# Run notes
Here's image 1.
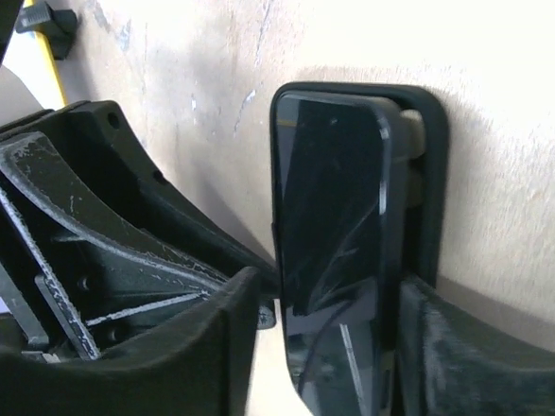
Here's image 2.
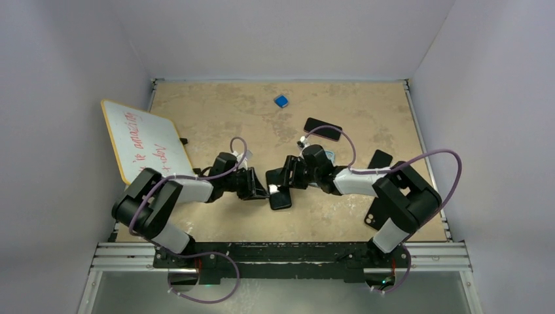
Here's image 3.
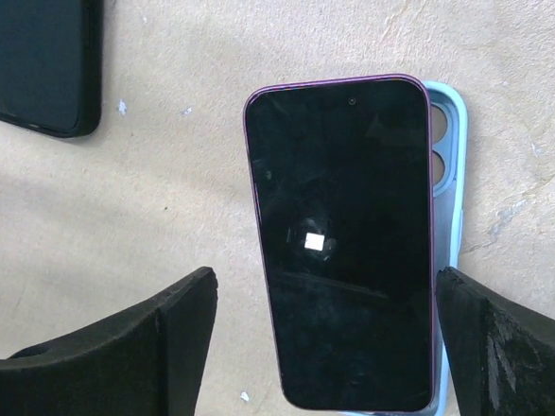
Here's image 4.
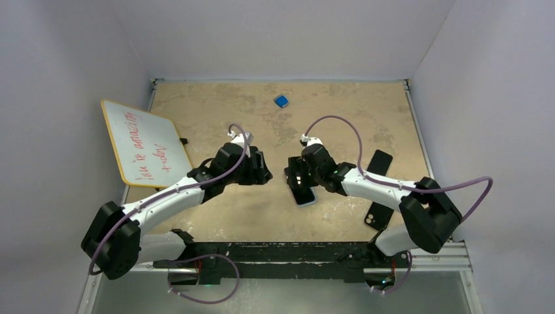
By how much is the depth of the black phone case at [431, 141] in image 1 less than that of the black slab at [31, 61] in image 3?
7.1cm.

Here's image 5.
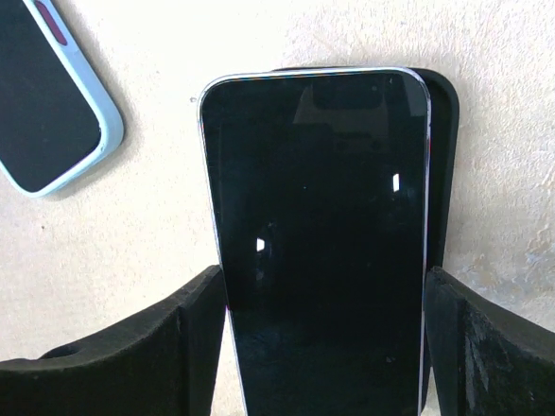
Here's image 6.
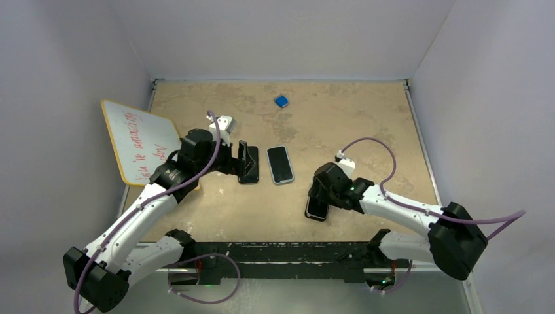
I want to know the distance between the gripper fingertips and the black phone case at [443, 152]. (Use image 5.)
~6.0cm.

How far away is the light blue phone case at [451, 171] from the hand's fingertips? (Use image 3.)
~6.5cm.

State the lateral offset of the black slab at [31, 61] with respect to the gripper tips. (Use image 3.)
14.4cm to the left.

